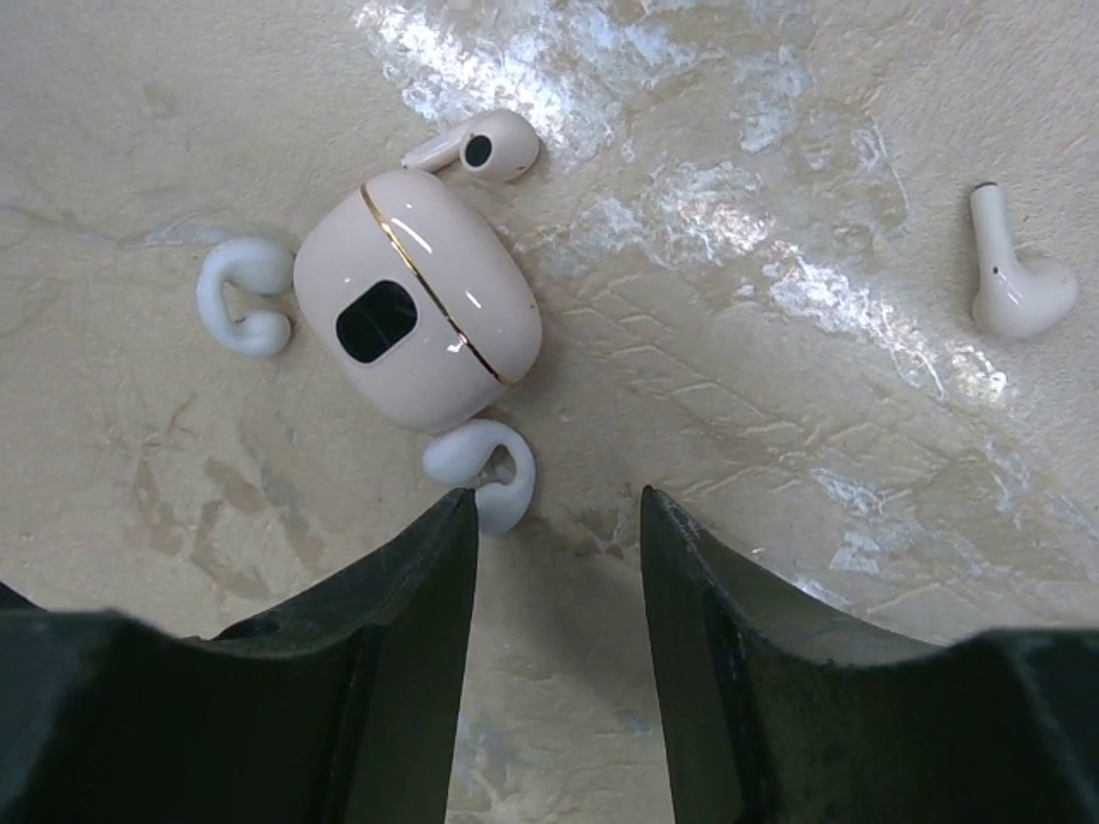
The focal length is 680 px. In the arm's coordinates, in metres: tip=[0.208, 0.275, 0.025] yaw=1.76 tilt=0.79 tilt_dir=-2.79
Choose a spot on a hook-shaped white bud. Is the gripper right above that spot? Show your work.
Hook-shaped white bud: pixel (253, 265)
Going straight down, the gripper lands at: (566, 490)
Gap right in the image: about -0.068 m
Gap up in the image: about 0.053 m
Image right, in the arm's axes = (cos(yaw), sin(yaw)) = (cos(1.76), sin(1.76)) = (-0.188, 0.982)
Image up, in the arm's axes = (-sin(yaw), cos(yaw)) = (-0.982, -0.188)
Move = gap right * image right + gap up * image up = -0.068 * (-0.188, 0.982) + 0.053 * (-0.982, -0.188) = (-0.039, -0.077) m
New position = tip + move = (0.208, 0.275) + (-0.039, -0.077) = (0.169, 0.198) m
Length of the move = sqrt((-0.039)^2 + (-0.077)^2) = 0.086 m
Lined up (within 0.02 m)? 0.086 >= 0.02, so no
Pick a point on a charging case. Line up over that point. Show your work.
Charging case: pixel (409, 287)
Going straight down, the gripper lands at: (566, 490)
Gap right in the image: about -0.028 m
Gap up in the image: about 0.046 m
Image right, in the arm's axes = (cos(yaw), sin(yaw)) = (cos(1.76), sin(1.76)) = (-0.188, 0.982)
Image up, in the arm's axes = (-sin(yaw), cos(yaw)) = (-0.982, -0.188)
Move = gap right * image right + gap up * image up = -0.028 * (-0.188, 0.982) + 0.046 * (-0.982, -0.188) = (-0.040, -0.036) m
New position = tip + move = (0.208, 0.275) + (-0.040, -0.036) = (0.168, 0.239) m
Length of the move = sqrt((-0.040)^2 + (-0.036)^2) = 0.054 m
Lined up to begin with (within 0.02 m)? 0.054 >= 0.02, so no
